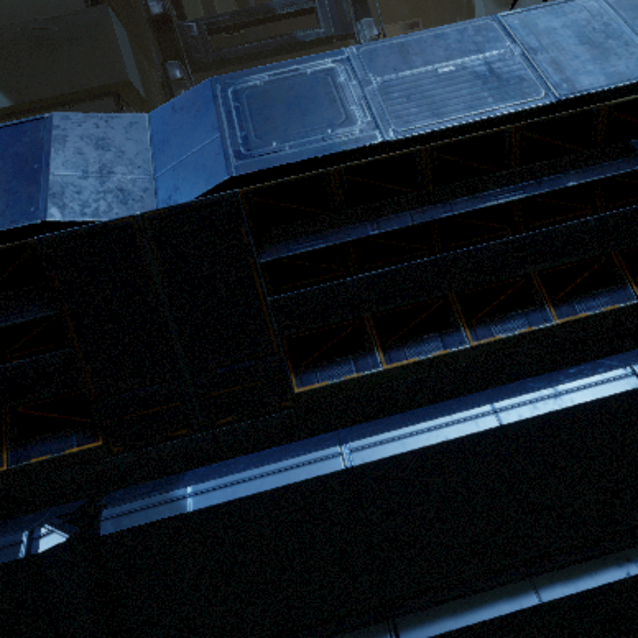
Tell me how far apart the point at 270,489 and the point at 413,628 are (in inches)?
40.3

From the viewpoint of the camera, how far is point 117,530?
7.90 feet

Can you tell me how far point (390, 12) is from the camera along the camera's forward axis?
63.7ft

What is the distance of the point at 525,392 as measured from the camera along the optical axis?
2.53m

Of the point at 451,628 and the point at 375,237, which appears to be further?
the point at 375,237

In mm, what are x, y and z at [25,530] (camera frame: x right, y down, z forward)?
(-1353, 1006, 2521)

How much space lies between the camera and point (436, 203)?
9.38ft

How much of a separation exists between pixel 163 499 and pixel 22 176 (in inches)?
76.7

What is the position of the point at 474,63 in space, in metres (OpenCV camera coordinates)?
(0.94, -1.48, 3.19)

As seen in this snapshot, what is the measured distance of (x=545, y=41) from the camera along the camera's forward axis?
3.21 m

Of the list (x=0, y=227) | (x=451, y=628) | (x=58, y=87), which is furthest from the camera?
(x=58, y=87)

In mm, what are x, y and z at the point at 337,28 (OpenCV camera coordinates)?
(558, -6635, 13064)

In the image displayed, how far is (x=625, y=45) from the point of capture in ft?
10.1

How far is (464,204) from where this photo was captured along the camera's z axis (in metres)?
2.84

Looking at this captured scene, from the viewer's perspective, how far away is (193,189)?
3.08 m

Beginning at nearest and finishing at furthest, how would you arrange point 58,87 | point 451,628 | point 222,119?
1. point 451,628
2. point 222,119
3. point 58,87

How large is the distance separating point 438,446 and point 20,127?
9.95 feet

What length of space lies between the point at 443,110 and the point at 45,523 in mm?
2925

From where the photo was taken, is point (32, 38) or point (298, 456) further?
point (32, 38)

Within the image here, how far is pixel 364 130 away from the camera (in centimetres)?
297

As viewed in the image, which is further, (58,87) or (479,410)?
(58,87)

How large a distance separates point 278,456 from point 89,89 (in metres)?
11.7

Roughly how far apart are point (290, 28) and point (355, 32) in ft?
14.3
